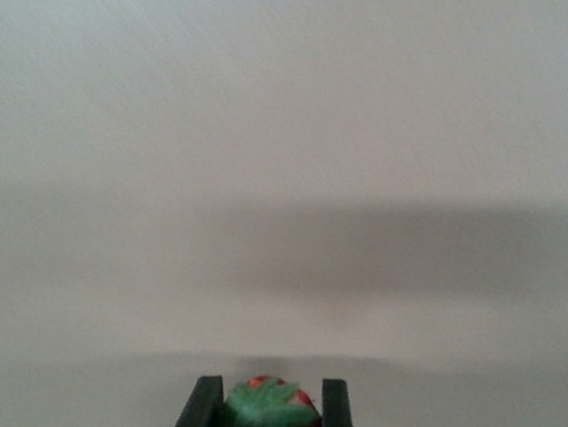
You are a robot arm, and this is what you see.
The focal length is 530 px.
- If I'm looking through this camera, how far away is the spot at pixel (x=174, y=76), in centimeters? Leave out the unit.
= 16.8
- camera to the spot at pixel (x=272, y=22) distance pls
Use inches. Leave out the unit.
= 6.4
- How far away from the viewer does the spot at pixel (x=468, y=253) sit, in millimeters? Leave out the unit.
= 175
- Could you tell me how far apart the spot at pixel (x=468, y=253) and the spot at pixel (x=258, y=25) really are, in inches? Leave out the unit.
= 4.0
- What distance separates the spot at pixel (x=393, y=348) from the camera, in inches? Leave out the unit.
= 7.2
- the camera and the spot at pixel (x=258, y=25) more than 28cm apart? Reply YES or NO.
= NO
